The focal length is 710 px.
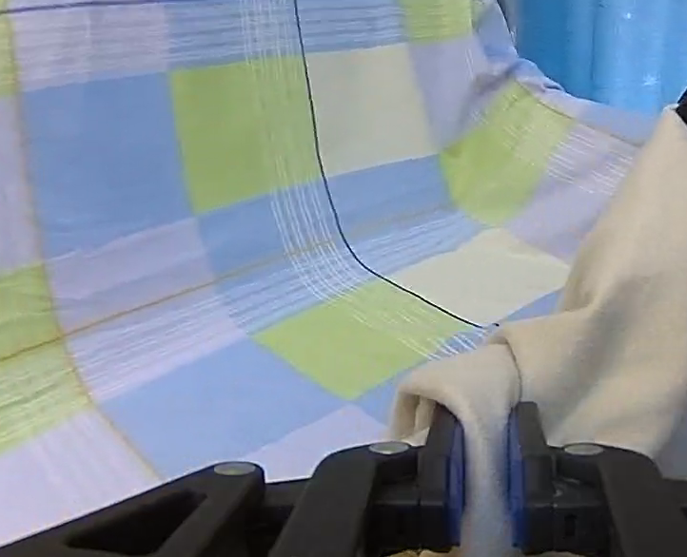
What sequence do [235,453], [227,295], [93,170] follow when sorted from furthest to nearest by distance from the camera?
[227,295] → [93,170] → [235,453]

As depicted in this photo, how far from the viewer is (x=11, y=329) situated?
1.913 feet

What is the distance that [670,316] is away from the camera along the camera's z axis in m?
0.17

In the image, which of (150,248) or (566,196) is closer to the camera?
(150,248)

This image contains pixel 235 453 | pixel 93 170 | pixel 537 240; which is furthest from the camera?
pixel 537 240

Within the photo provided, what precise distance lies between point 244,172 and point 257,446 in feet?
1.02

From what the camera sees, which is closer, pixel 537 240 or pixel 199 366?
pixel 199 366

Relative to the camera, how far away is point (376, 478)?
10.2 cm

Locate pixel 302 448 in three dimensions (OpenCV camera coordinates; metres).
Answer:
(-0.036, 0.135, 0.560)

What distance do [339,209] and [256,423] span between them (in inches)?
12.69

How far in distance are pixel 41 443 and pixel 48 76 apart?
31.3 centimetres

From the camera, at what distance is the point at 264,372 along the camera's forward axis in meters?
0.65

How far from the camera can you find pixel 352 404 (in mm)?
606

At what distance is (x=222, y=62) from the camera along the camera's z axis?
0.71 meters

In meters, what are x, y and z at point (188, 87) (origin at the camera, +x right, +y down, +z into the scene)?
(-0.161, -0.188, 0.690)

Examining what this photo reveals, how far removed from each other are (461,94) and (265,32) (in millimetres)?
289

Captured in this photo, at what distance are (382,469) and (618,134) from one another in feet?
2.54

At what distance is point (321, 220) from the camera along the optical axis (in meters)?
0.81

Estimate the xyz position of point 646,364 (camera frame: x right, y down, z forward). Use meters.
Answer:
(0.074, 0.022, 0.163)

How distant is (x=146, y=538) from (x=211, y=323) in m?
0.64

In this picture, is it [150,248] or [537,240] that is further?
[537,240]

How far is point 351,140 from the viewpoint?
0.84 m

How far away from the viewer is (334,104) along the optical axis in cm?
81.4
